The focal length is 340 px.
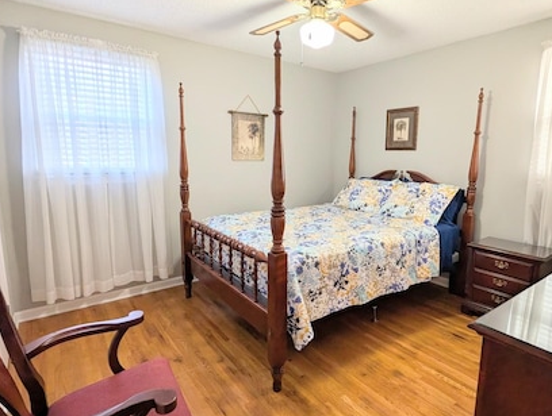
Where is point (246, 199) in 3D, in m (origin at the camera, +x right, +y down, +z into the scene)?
(-0.31, -0.11, 4.03)

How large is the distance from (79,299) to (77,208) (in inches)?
32.3

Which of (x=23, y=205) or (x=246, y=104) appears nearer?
(x=23, y=205)

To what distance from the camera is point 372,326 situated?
9.09 feet

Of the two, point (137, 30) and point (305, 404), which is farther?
point (137, 30)

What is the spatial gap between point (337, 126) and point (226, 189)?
1830 millimetres

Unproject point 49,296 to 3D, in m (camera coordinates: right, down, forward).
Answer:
(-1.83, 0.72, 2.98)

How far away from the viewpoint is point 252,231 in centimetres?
289

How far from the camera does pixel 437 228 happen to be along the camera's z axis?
117 inches

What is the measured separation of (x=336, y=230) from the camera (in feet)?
9.55

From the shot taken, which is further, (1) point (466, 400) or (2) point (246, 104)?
(2) point (246, 104)

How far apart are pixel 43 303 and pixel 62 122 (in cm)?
152

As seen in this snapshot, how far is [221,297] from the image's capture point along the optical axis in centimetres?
268

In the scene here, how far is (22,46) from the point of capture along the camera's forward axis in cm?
269

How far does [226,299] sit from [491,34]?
320 cm

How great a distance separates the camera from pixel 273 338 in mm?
2023

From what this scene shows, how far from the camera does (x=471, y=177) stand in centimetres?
302

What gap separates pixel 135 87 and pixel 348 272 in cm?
244

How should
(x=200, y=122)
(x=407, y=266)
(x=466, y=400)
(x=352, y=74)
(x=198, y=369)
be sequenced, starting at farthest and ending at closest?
(x=352, y=74) → (x=200, y=122) → (x=407, y=266) → (x=198, y=369) → (x=466, y=400)

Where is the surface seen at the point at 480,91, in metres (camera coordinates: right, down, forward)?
(1.85, -1.05, 2.93)

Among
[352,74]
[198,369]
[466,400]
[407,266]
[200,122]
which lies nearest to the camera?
[466,400]

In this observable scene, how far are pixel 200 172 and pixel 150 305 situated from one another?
1389 mm

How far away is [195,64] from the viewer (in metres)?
3.49
